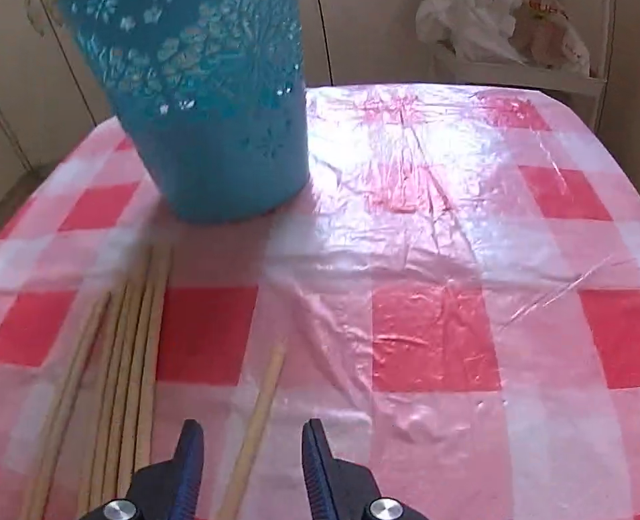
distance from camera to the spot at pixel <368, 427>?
Roughly 5.7 inches.
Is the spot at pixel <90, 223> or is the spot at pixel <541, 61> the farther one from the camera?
The spot at pixel <541, 61>.
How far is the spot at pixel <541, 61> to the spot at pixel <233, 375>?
Roughly 37.4 inches.
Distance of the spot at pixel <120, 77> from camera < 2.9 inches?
No.
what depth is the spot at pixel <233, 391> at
Roughly 6.3 inches.
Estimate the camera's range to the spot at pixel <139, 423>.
Roughly 5.9 inches.
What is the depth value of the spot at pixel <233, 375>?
Roughly 6.5 inches.
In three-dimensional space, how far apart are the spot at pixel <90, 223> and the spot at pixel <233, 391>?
Roughly 7.2 inches.
